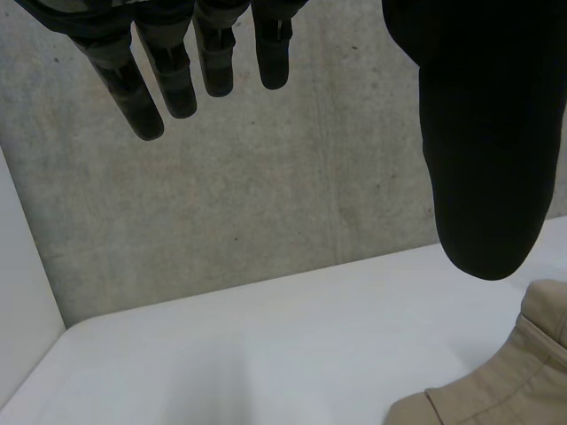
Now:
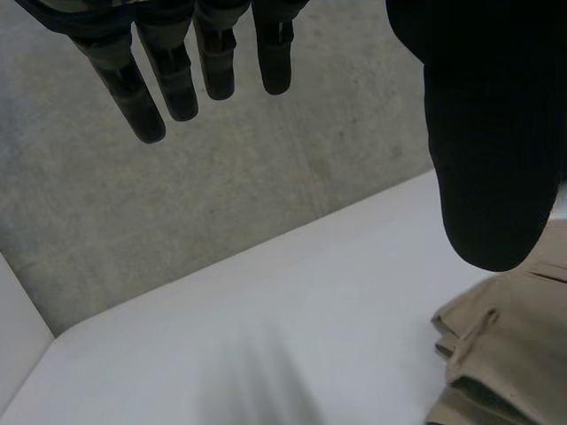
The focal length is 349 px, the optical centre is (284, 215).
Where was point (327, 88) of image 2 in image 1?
[373, 141]
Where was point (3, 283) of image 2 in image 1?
[31, 271]
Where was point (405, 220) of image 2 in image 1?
[424, 296]
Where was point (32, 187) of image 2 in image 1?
[74, 185]
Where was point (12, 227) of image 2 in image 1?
[49, 219]
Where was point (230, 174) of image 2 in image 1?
[262, 207]
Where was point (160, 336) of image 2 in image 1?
[164, 359]
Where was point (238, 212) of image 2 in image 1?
[261, 244]
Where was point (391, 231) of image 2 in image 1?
[407, 305]
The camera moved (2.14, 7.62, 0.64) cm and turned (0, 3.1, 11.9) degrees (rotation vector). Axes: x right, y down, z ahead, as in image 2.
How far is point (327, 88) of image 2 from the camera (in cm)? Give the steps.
Match in image 1: (373, 141)
Lens distortion: small
Corrected for the turn = (373, 141) rotated by (0, -3.1, -11.9) degrees = (336, 127)
Shift in y = 127 - 88 = 39 px
Pixels from centre = 127 - 215 = -88 px
Depth = (focal length * move down - pixels from centre * move ahead) / shift = (349 * 7.62 - (-88) * 0.64) / 39 = (2659.38 - (-56.32)) / 39 = 2715.7 / 39 = 69.6 cm
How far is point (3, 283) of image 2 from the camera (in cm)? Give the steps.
Match in image 1: (31, 271)
Lens distortion: small
Corrected for the turn = (31, 271) rotated by (0, -3.1, -11.9) degrees = (19, 328)
Shift in y = 328 - 283 = 45 px
Pixels from centre = 328 - 215 = 113 px
Depth = (focal length * move down - pixels from centre * move ahead) / shift = (349 * 7.62 - 113 * 0.64) / 45 = (2659.38 - 72.32) / 45 = 2587.06 / 45 = 57.5 cm
